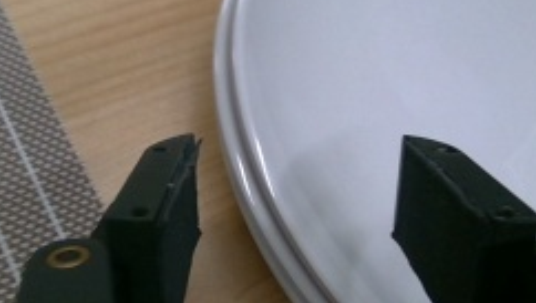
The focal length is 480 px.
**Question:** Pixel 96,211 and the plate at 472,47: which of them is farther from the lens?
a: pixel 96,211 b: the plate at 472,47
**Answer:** b

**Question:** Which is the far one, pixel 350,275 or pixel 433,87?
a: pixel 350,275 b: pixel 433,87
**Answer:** b

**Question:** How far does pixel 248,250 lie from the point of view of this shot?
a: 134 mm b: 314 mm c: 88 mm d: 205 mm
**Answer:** a

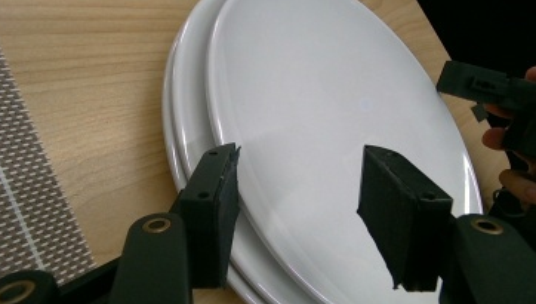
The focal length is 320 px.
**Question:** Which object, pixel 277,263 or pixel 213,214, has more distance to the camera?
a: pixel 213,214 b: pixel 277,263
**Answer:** b

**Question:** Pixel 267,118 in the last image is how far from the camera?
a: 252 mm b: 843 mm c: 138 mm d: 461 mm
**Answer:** c

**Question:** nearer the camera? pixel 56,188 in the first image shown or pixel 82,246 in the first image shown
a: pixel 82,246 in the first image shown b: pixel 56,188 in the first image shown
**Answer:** a

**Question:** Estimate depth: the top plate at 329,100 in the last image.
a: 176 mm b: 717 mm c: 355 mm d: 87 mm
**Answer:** a

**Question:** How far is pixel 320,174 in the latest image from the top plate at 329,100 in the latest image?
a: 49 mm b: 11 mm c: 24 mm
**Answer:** a

